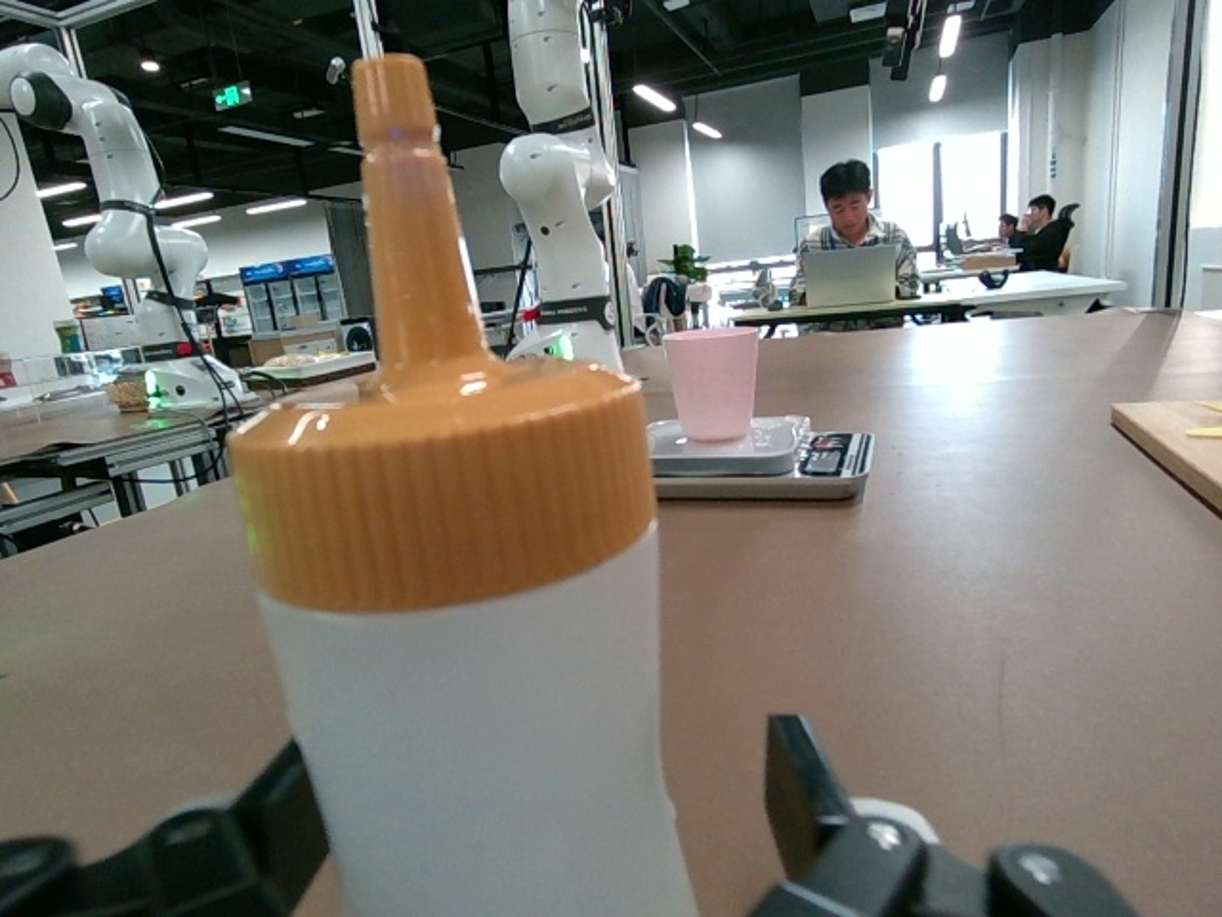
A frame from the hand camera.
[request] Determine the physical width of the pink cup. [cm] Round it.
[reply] 6 cm
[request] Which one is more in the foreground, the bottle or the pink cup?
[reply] The bottle
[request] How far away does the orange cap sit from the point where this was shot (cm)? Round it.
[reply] 9 cm
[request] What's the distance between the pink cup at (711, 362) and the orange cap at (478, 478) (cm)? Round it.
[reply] 49 cm
